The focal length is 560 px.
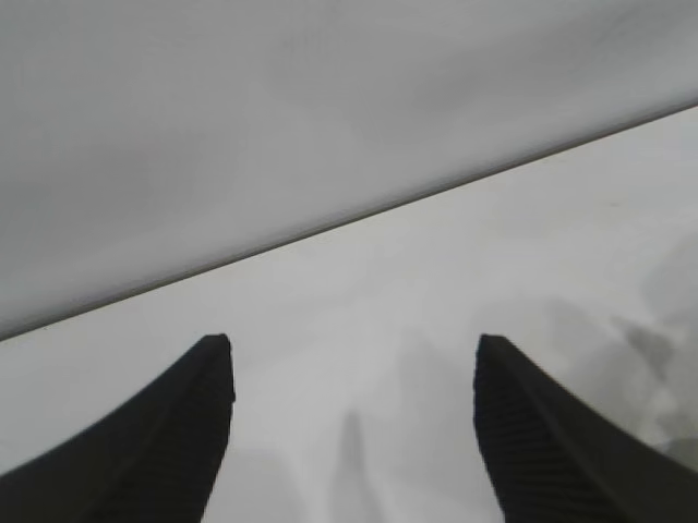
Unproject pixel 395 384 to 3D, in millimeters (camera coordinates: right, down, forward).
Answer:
(19, 72, 298)

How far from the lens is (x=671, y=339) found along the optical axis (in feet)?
1.046

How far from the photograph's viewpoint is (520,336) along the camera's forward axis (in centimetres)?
31.6

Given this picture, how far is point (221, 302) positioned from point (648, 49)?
294 mm

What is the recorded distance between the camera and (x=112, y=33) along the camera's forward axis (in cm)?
19.4

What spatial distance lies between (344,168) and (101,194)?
4.98 inches

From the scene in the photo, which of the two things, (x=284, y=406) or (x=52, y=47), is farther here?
(x=284, y=406)

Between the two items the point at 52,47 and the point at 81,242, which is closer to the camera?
the point at 52,47

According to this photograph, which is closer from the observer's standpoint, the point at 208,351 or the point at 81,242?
the point at 208,351

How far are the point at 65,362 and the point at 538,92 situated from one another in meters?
0.300

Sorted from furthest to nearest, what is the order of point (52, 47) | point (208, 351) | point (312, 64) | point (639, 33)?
point (639, 33) → point (312, 64) → point (52, 47) → point (208, 351)

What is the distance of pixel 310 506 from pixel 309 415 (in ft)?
0.136

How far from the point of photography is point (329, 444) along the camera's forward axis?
0.923ft

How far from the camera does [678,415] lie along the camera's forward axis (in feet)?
0.974

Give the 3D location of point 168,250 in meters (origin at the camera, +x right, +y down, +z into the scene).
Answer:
(-0.107, 0.001, 0.317)

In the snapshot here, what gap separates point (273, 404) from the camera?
0.946ft

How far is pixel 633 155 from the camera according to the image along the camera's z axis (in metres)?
0.389

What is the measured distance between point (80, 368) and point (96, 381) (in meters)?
0.012

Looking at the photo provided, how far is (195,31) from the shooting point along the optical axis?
8.15 inches

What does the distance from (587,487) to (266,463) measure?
0.748 ft

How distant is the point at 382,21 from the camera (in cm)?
23.9

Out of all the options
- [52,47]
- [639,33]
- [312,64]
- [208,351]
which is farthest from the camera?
[639,33]

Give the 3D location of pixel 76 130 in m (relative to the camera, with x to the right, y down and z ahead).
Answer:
(-0.111, -0.047, 0.223)
